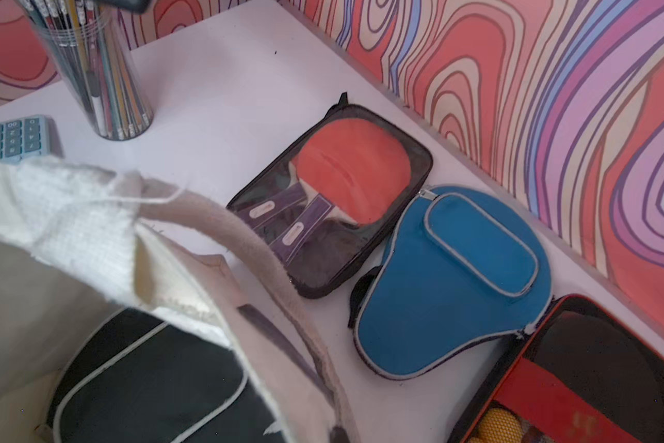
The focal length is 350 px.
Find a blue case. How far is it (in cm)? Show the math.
Pixel: (460, 290)
Endpoints: (383, 261), (534, 328)
Span in pixels = √((534 - 383)² + (328 - 261)²) = 165 px
Physical span ≈ 18.7 cm
Depth = focal length · physical span / span in pixels = 350 · 18.7 / 165 = 39.7 cm
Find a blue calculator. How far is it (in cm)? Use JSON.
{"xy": [17, 139], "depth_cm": 44.4}
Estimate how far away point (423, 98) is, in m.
0.583
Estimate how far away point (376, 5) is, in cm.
55.9
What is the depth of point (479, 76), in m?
0.498
